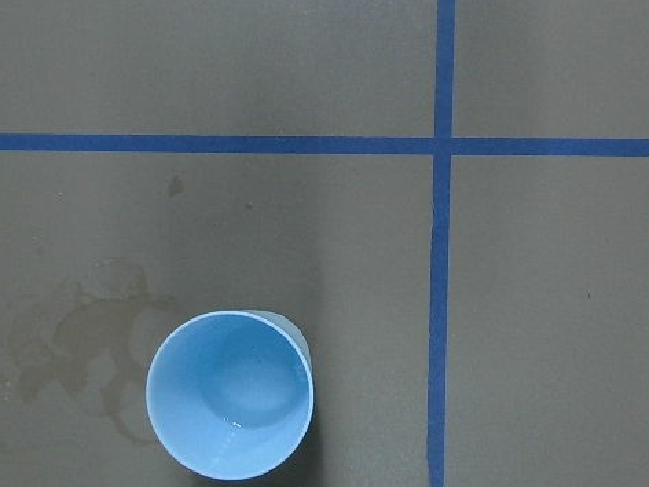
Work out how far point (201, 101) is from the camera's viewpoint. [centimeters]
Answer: Roughly 37.4 cm from the viewpoint.
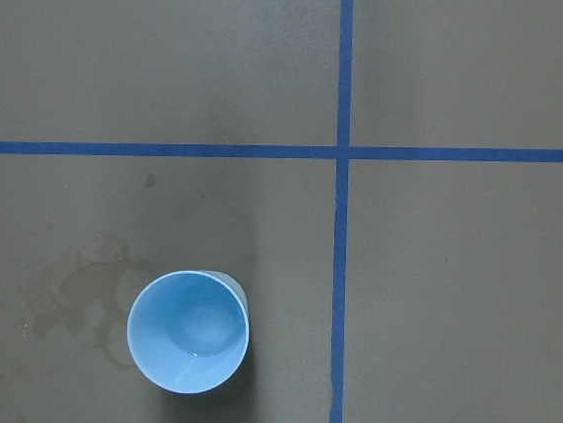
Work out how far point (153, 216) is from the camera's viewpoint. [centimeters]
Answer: Roughly 37.4 cm from the viewpoint.
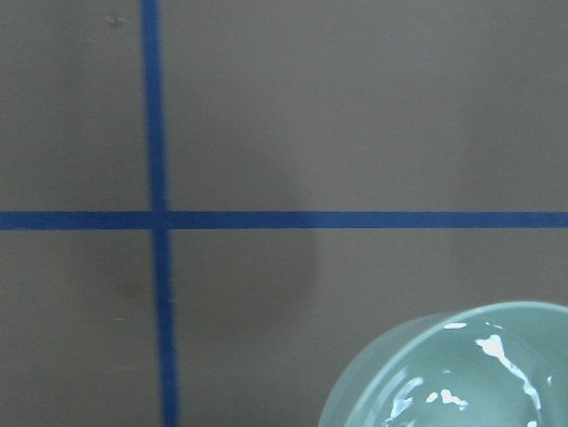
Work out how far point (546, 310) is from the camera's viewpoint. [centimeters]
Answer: Roughly 18.3 cm from the viewpoint.
